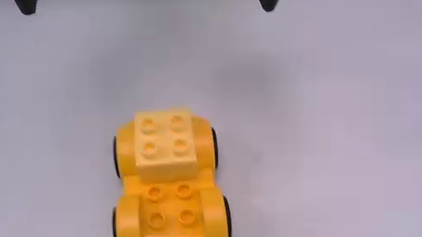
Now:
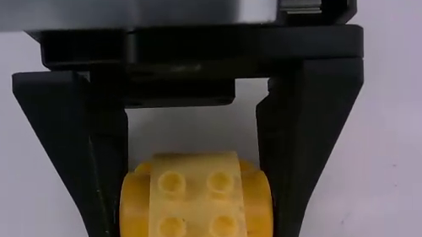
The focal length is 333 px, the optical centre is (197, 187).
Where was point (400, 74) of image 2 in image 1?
[308, 59]
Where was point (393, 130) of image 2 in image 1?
[300, 97]
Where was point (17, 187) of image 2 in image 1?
[30, 148]
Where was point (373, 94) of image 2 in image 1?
[287, 73]
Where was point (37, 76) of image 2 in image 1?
moved
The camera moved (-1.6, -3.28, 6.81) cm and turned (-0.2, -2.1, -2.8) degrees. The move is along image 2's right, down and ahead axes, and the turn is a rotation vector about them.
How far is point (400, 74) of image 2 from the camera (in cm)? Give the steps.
In image 1: (308, 59)
Lens distortion: small
With the camera's turn undone = (308, 59) rotated by (0.2, 2.1, 2.8) degrees = (328, 62)
Shift in x = 328 - 400 = -72 px
Pixels from centre = 328 - 197 = 131 px
Depth = (focal length * move right - pixels from centre * move ahead) / shift = (333 * (-1.6) - 131 * 6.81) / (-72) = (-532.8 - 892.11) / (-72) = -1424.91 / (-72) = 19.8 cm
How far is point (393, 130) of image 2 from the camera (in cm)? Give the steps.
In image 1: (300, 97)
Lens distortion: small
With the camera's turn undone = (300, 97) rotated by (0.2, 2.1, 2.8) degrees = (318, 100)
Shift in x = 318 - 393 = -75 px
Pixels from centre = 318 - 197 = 121 px
Depth = (focal length * move right - pixels from centre * move ahead) / shift = (333 * (-1.6) - 121 * 6.81) / (-75) = (-532.8 - 824.01) / (-75) = -1356.81 / (-75) = 18.1 cm
